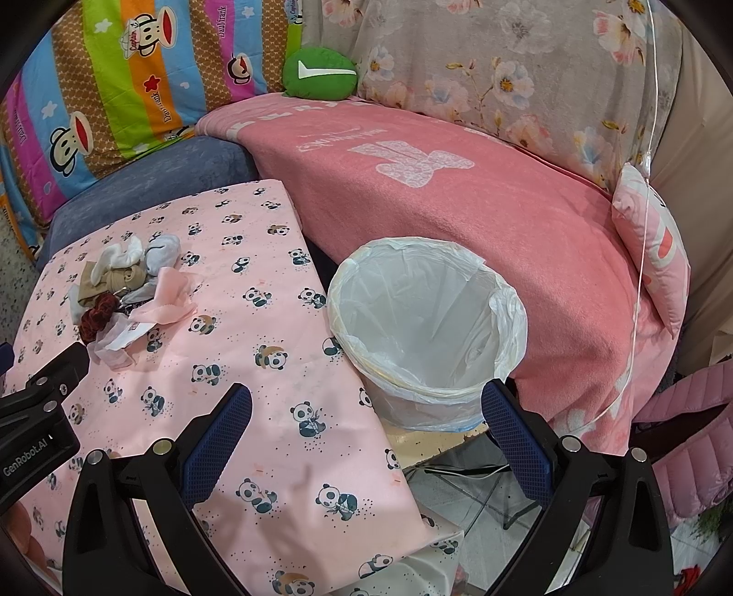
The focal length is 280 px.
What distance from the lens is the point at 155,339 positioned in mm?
274

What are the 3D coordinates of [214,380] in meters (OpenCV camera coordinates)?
(-0.159, 0.074, 0.257)

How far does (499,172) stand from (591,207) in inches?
11.34

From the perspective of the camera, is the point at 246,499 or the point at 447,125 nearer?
the point at 246,499

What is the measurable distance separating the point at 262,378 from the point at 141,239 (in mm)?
386

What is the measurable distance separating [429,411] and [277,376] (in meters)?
0.161

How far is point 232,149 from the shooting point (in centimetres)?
70.9

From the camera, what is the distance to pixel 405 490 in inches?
8.36

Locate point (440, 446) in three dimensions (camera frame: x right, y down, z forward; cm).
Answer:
(13.2, 25.0, 46.3)

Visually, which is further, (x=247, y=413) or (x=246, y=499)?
(x=246, y=499)

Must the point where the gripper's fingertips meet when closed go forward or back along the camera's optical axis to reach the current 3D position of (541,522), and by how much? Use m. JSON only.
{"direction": "back", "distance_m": 0.089}

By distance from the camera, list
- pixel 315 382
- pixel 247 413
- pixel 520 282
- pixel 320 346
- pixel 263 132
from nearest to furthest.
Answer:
pixel 247 413 → pixel 315 382 → pixel 320 346 → pixel 520 282 → pixel 263 132

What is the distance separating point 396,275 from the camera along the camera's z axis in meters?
0.448

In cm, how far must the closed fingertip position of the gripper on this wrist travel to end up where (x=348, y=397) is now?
14.4

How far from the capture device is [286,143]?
1.949ft

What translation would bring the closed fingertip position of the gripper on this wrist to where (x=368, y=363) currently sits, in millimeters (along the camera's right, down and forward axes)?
(-1, 16, 141)

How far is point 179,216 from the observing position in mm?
436

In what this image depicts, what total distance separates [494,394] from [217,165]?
2.938 ft

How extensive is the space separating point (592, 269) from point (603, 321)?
12.1cm

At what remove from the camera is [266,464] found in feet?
0.696

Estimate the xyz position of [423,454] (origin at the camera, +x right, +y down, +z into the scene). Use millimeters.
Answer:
(99, 258, 453)

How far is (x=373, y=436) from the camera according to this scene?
0.793 ft

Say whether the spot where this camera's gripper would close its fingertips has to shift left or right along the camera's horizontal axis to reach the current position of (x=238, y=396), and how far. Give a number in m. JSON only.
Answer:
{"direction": "left", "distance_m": 0.051}

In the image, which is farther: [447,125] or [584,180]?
[447,125]

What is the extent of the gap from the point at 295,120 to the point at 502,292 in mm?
783

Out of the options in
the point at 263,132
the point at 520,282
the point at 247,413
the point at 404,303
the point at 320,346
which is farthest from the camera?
the point at 263,132

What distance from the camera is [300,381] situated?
0.881 feet
